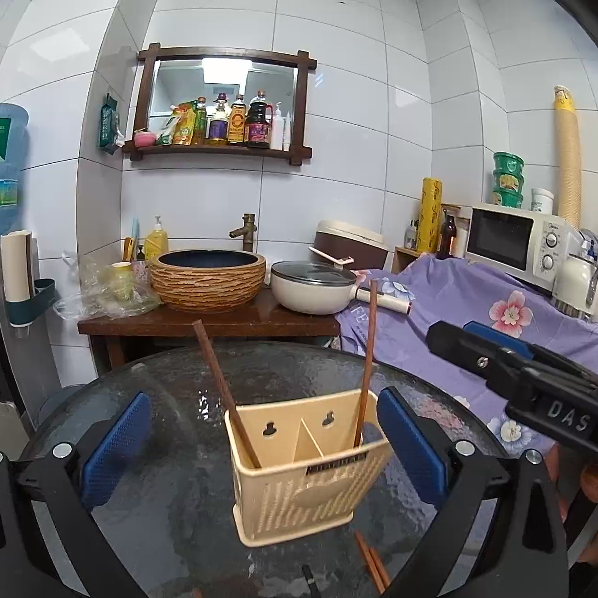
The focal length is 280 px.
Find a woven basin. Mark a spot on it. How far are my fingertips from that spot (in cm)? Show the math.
Where the fingertips would meet: at (264, 383), depth ~ 13.1 cm
Woven basin: at (208, 281), depth ~ 76.6 cm
Forward = object depth - fingertip depth = 76.6 - 13.1 = 63.5 cm
Right of the fingertips ~ -15.6 cm
Down from the fingertips ~ -11.4 cm
Straight-line distance = sqrt(forward**2 + right**2 + down**2) = sqrt(63.5**2 + (-15.6)**2 + (-11.4)**2) = 66.4 cm
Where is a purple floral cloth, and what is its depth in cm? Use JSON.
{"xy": [473, 313], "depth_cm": 77.6}
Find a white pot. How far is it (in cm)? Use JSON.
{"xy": [314, 288], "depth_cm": 80.7}
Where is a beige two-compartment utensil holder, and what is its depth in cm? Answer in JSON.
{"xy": [307, 469], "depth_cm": 17.9}
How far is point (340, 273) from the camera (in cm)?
90.0
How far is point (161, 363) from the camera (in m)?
0.567
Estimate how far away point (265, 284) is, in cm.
111.2
